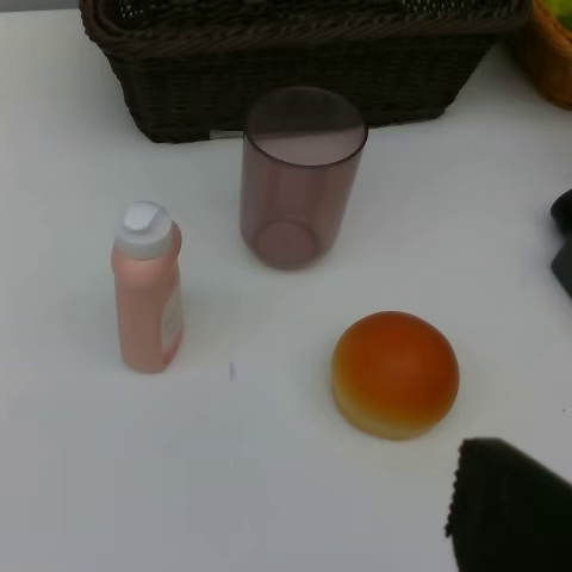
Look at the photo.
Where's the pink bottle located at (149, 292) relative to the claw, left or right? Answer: left
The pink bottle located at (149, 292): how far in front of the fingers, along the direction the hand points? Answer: about 222 millimeters
